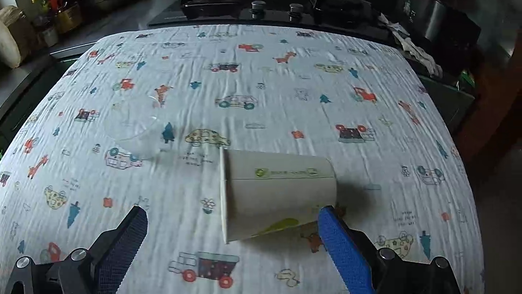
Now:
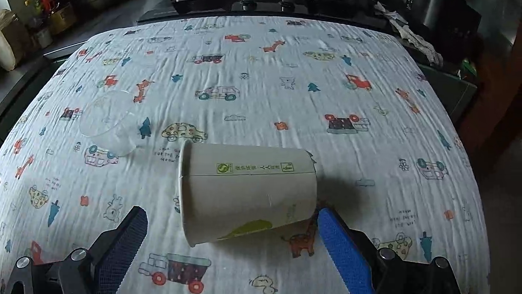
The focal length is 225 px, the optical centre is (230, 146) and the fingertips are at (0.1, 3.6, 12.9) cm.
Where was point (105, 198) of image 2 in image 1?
[130, 200]
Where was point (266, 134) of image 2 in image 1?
[284, 142]
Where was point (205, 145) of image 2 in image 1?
[237, 151]
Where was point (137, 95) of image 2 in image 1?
[157, 100]
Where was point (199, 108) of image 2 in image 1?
[220, 115]
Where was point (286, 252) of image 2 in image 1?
[306, 248]
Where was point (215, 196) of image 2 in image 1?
[253, 197]
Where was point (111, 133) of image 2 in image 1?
[132, 137]
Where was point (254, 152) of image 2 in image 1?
[284, 158]
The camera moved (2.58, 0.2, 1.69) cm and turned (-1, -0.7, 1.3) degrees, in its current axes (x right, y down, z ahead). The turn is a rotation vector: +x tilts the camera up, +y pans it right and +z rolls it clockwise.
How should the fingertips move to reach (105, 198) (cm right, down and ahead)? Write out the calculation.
Same point in image 1: (130, 200)
Lens distortion: too large to triangulate
Depth ≈ 19.1 cm
Right of the camera ≈ -12.2 cm
Down from the camera ≈ 5.0 cm
From the fingertips = (right, down, depth) − fingertips = (-12.2, 5.0, 19.1) − (0.1, 3.6, 12.9) = (-12.3, 1.4, 6.2) cm
Would closing now pinch that exact spot? no
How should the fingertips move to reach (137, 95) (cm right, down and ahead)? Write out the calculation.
Same point in image 1: (157, 100)
Lens distortion: too large to triangulate
Depth ≈ 28.2 cm
Right of the camera ≈ -12.7 cm
Down from the camera ≈ -7.0 cm
From the fingertips = (right, down, depth) − fingertips = (-12.7, -7.0, 28.2) − (0.1, 3.6, 12.9) = (-12.8, -10.6, 15.3) cm
Would closing now pinch that exact spot? no
